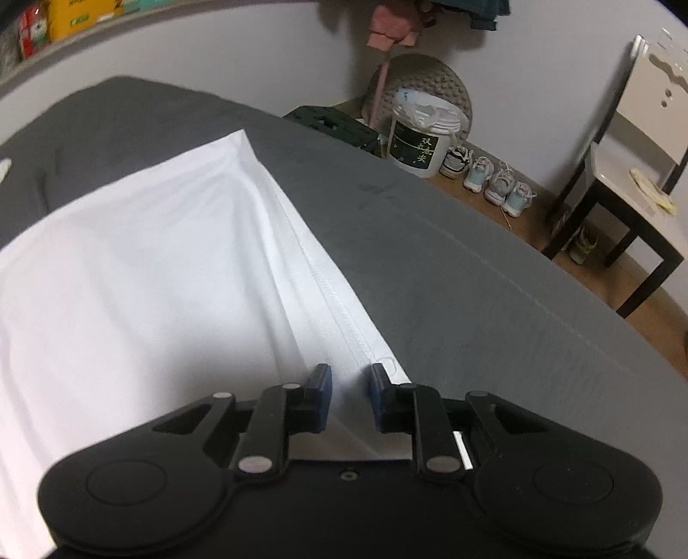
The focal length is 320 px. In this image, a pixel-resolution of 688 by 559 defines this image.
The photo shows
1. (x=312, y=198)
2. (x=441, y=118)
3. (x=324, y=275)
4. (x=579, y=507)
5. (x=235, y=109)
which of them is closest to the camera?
(x=579, y=507)

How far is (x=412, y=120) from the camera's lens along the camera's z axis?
867mm

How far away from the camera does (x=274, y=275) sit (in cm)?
16.7

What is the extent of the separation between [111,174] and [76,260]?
5.42 inches

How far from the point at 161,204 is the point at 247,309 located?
14.2cm

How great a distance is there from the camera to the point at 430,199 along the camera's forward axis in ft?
0.863

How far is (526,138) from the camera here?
1.037 m

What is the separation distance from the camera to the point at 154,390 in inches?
5.11

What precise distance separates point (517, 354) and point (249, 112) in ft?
1.245

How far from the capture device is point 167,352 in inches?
5.61

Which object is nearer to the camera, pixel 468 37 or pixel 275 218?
pixel 275 218

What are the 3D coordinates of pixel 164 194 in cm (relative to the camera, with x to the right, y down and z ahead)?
(-15.6, -8.9, 22.4)

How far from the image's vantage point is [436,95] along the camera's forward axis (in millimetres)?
1070

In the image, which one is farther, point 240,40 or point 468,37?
point 468,37

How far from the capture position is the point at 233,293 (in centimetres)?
16.5

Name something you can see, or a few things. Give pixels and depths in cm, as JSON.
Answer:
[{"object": "garment", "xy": [150, 279], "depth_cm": 17.8}, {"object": "white bucket", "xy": [419, 137], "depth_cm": 91.2}]

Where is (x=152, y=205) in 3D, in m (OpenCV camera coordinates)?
(-0.162, -0.077, 0.216)

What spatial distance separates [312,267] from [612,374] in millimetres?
249
